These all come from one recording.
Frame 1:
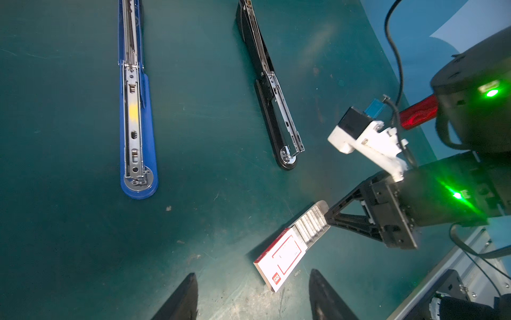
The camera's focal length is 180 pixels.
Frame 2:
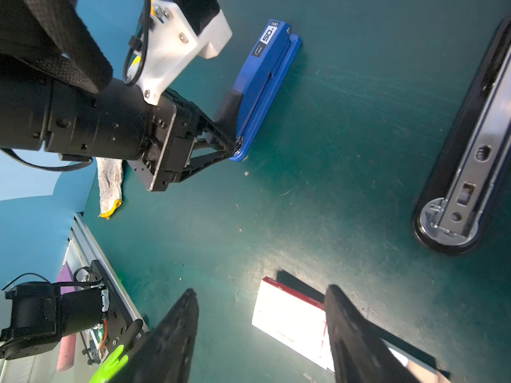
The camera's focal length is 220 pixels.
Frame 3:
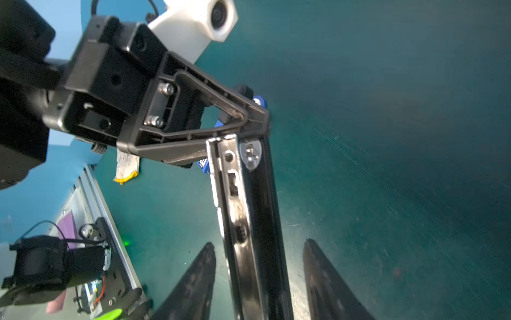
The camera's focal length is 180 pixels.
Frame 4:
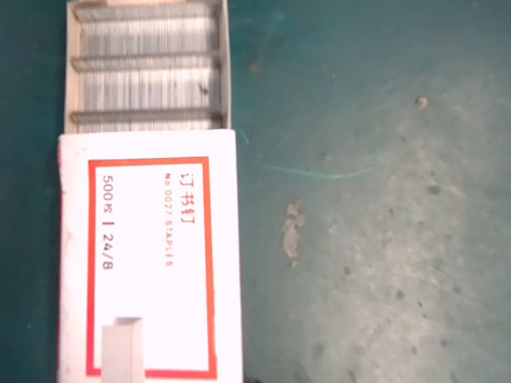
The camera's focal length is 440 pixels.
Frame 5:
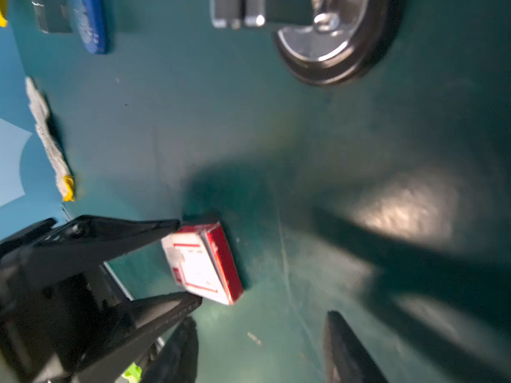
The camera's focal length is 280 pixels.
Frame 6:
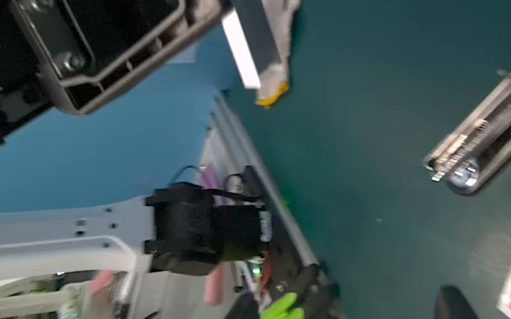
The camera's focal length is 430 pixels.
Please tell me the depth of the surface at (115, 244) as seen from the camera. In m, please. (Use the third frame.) Along the camera's viewing axis, the surface at (115, 244) is 0.406 metres out.
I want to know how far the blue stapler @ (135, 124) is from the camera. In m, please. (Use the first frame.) The z-distance from the camera to the blue stapler @ (135, 124) is 0.187 metres.
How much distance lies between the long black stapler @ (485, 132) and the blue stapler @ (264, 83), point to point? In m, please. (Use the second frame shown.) The segment joining the long black stapler @ (485, 132) and the blue stapler @ (264, 83) has a length of 0.178 metres.
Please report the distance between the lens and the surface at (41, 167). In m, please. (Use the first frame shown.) The image puts the surface at (41, 167) at a depth of 0.177 metres.
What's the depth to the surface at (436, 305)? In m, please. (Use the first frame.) The estimated depth of the surface at (436, 305) from the camera is 0.312 metres.
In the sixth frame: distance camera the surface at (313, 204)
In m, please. The estimated depth of the surface at (313, 204) from the camera is 0.499 metres.
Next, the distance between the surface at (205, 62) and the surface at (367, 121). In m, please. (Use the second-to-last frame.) The distance separating the surface at (205, 62) and the surface at (367, 121) is roughly 0.079 metres.
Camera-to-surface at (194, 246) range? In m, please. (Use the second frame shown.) The surface at (194, 246) sits 0.300 metres from the camera.
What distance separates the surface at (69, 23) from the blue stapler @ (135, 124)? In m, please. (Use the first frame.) Measured point to point, the surface at (69, 23) and the blue stapler @ (135, 124) are 0.164 metres apart.
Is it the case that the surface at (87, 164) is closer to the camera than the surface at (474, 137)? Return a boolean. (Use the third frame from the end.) true
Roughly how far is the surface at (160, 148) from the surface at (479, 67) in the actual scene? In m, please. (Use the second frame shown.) Going straight from the surface at (160, 148) to the surface at (479, 67) covers 0.235 metres.
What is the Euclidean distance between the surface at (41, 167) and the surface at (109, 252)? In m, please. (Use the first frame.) The segment joining the surface at (41, 167) and the surface at (109, 252) has a length of 0.103 metres.
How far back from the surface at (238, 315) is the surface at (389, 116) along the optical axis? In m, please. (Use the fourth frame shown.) The additional distance from the camera to the surface at (389, 116), beyond the surface at (238, 315), is 0.023 metres.
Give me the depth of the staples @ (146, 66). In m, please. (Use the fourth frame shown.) Seen from the camera, the staples @ (146, 66) lie at a depth of 0.102 metres.
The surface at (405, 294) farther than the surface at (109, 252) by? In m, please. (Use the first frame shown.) The difference in camera distance, the surface at (405, 294) minus the surface at (109, 252), is 0.130 metres.
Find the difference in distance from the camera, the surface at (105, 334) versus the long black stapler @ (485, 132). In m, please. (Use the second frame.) Relative to the long black stapler @ (485, 132), the surface at (105, 334) is further back by 0.266 metres.
